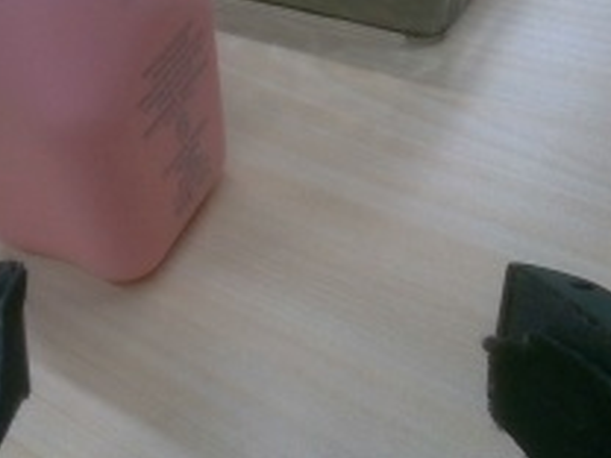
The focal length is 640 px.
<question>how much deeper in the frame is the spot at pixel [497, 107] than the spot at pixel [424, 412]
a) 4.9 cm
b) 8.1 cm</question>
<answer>b) 8.1 cm</answer>
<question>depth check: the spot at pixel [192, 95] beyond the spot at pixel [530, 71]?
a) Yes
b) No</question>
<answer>b) No</answer>
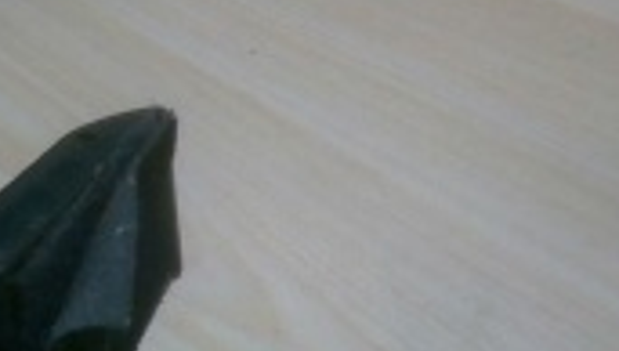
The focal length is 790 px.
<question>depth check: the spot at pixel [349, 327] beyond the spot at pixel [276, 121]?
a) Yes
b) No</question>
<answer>b) No</answer>
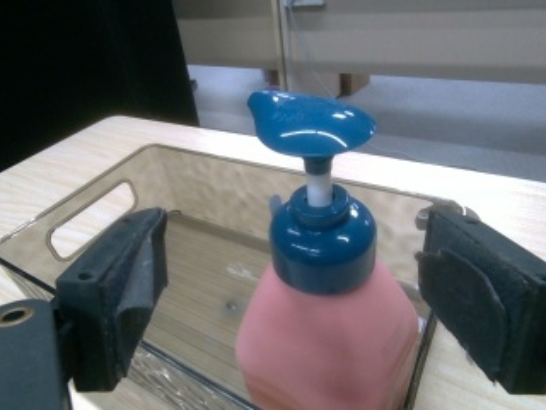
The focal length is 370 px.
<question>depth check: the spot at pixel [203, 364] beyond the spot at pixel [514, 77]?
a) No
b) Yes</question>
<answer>a) No</answer>
